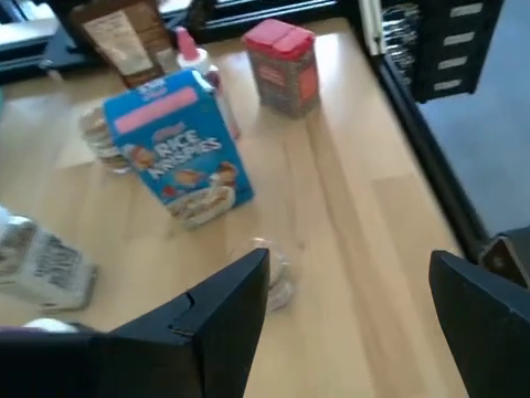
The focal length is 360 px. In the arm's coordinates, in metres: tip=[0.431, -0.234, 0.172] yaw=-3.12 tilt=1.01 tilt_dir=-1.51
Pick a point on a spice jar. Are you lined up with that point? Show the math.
Spice jar: at (17, 259)
Going straight down, the gripper lands at: (349, 385)
Offset right in the picture ≈ -0.216 m
Offset up in the picture ≈ 0.063 m
Picture right, in the arm's axes = (cos(yaw), sin(yaw)) = (cos(-3.12), sin(-3.12)) = (-1.000, -0.022)
Picture up, in the arm's axes = (-sin(yaw), cos(yaw)) = (0.022, -1.000)
Move = offset right × picture right + offset up × picture up = -0.216 × (-1.000, -0.022) + 0.063 × (0.022, -1.000) = (0.217, -0.058) m
Goal = tip + move = (0.431, -0.234) + (0.217, -0.058) = (0.648, -0.292) m
Length of the move = √(0.217² + (-0.058)²) = 0.225 m
Lined up (within 0.02 m)? 0.225 ≥ 0.02, so no
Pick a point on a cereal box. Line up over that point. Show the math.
Cereal box: at (171, 137)
Going straight down, the gripper lands at: (349, 385)
Offset right in the picture ≈ -0.117 m
Offset up in the picture ≈ 0.140 m
Picture right, in the arm's axes = (cos(yaw), sin(yaw)) = (cos(-3.12), sin(-3.12)) = (-1.000, -0.022)
Picture up, in the arm's axes = (-sin(yaw), cos(yaw)) = (0.022, -1.000)
Move = offset right × picture right + offset up × picture up = -0.117 × (-1.000, -0.022) + 0.140 × (0.022, -1.000) = (0.120, -0.137) m
Goal = tip + move = (0.431, -0.234) + (0.120, -0.137) = (0.551, -0.371) m
Length of the move = √(0.120² + (-0.137)²) = 0.182 m
Lined up to begin with (within 0.02 m)? 0.182 ≥ 0.02, so no
